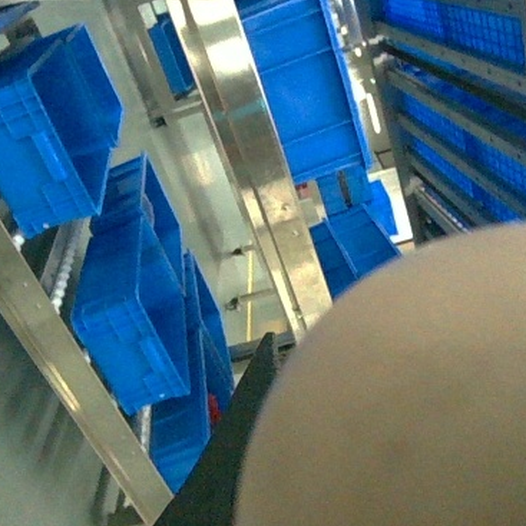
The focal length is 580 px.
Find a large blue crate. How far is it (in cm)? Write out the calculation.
Location: (283, 7)
Edges: (262, 84), (343, 60)
Size in the image = √((343 - 262)² + (84 - 60)²) = 84 px
True size ≈ 14.2 cm
Distance = focal length · true size / size in the image = 580 · 14.2 / 84 = 98.0 cm
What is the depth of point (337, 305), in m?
0.083
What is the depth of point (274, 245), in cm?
110.0
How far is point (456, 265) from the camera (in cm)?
7.6
